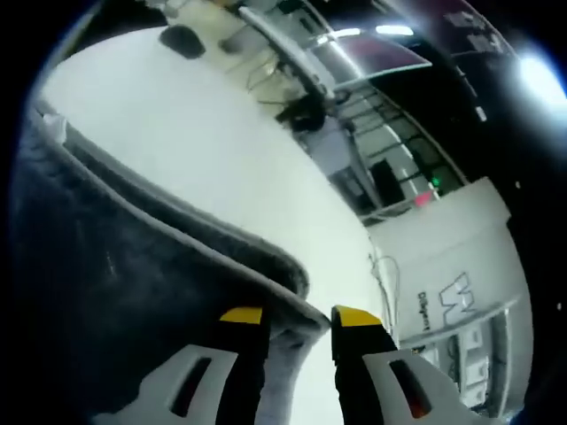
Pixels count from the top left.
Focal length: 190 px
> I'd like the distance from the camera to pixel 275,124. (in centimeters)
35.8
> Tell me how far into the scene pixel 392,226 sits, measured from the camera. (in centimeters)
233.7
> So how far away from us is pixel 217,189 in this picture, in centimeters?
17.2
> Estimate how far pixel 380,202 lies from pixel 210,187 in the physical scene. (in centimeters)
255.2
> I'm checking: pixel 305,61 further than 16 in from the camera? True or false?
false
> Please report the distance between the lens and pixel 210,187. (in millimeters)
164
